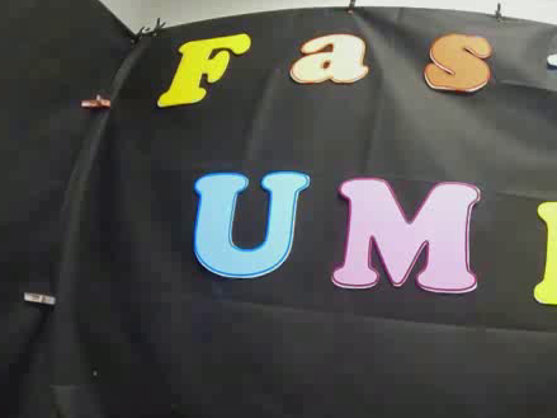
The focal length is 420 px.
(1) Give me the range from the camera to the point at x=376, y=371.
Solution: 924 millimeters
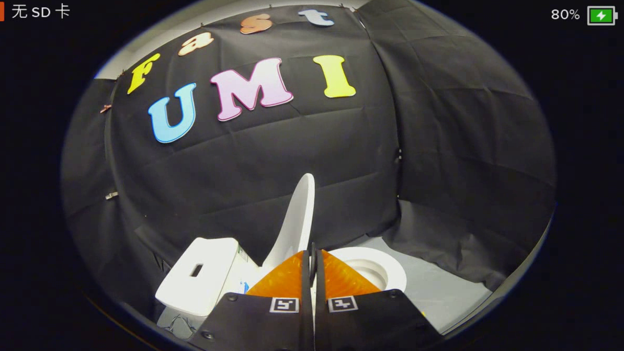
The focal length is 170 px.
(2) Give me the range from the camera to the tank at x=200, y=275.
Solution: 299 millimeters
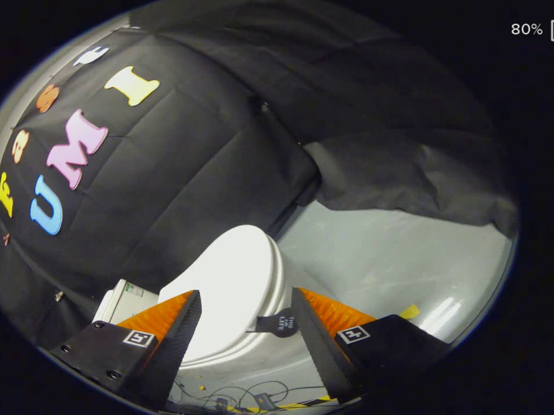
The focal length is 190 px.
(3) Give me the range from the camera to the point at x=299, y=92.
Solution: 605 millimeters
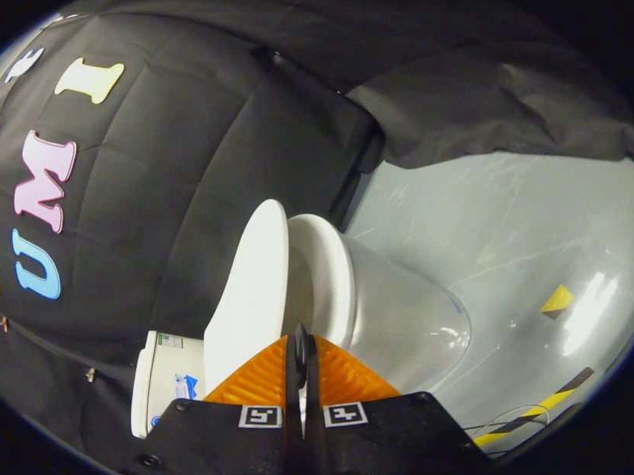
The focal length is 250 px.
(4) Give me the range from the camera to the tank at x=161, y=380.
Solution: 370 millimeters
